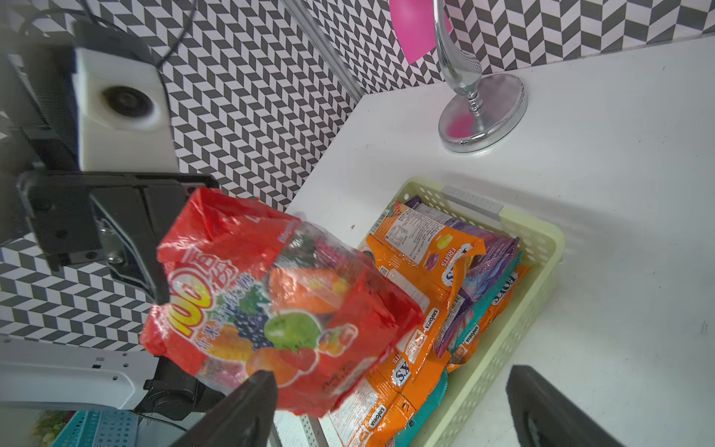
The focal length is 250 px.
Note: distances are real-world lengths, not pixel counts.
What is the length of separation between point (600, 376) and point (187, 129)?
79.8 centimetres

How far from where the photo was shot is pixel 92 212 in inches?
5.91

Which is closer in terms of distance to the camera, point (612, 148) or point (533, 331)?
point (533, 331)

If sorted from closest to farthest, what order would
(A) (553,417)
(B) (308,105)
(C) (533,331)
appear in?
(A) (553,417), (C) (533,331), (B) (308,105)

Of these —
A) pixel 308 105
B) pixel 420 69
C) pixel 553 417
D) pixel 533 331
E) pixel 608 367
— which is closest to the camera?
pixel 553 417

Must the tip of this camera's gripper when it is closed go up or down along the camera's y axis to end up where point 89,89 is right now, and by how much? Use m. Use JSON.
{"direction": "up", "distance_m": 0.122}

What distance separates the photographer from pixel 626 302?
226 millimetres

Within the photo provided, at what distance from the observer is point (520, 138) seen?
14.56 inches

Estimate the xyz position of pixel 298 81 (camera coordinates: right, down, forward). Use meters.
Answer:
(-0.193, -0.384, 0.692)

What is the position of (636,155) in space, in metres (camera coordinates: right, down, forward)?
(0.298, -0.078, 0.276)

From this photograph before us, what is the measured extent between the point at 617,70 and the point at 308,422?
0.58 metres

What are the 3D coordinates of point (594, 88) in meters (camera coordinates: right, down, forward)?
(0.309, -0.181, 0.340)

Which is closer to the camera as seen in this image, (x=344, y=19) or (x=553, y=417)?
(x=553, y=417)

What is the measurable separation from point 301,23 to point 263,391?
80.9cm

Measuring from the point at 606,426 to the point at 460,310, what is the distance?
0.13m

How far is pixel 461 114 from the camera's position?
43.4 cm

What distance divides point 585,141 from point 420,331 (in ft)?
1.01

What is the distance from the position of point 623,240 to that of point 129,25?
2.778ft

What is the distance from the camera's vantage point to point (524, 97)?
0.39 m

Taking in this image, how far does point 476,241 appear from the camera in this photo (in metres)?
0.24

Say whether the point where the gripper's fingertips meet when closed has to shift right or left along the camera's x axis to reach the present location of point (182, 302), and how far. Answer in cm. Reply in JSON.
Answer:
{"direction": "left", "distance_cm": 9.3}

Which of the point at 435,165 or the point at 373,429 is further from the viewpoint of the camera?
the point at 435,165

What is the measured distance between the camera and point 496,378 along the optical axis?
0.25 m

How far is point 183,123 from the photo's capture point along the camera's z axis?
0.57 metres

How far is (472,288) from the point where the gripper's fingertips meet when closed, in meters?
0.18

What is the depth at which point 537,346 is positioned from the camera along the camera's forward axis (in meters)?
0.25

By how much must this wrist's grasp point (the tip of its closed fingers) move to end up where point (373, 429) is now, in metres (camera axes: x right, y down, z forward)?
(0.000, 0.122, 0.138)
